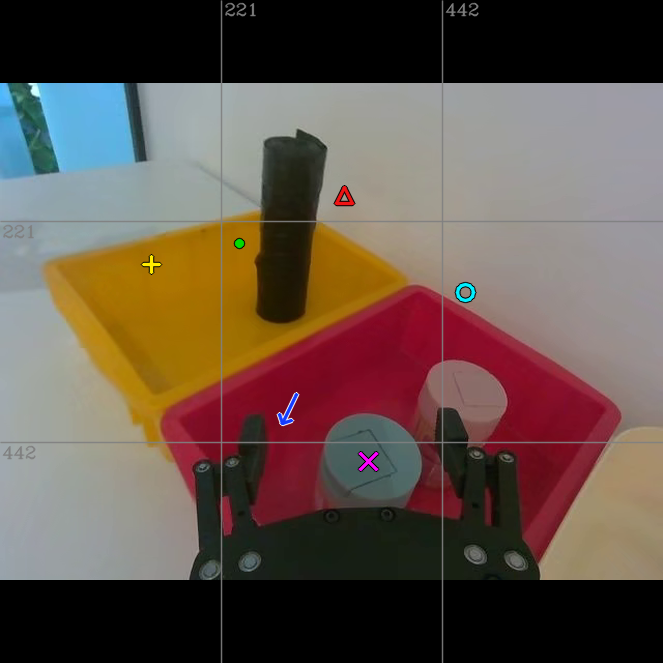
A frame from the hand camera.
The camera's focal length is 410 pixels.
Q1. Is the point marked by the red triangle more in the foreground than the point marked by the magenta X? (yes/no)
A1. no

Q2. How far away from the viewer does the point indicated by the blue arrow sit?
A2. The camera is 277 mm from the point indicated by the blue arrow.

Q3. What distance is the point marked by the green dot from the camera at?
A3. 389 mm or so.

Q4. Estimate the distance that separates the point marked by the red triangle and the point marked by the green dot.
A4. About 126 mm, straight-line.

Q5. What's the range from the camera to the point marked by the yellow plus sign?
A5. I'd say 347 mm.

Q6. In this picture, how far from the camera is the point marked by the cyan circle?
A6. I'd say 357 mm.

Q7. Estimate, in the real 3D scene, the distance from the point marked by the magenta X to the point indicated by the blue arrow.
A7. Around 114 mm.

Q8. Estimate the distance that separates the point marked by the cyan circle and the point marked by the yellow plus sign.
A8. About 272 mm.

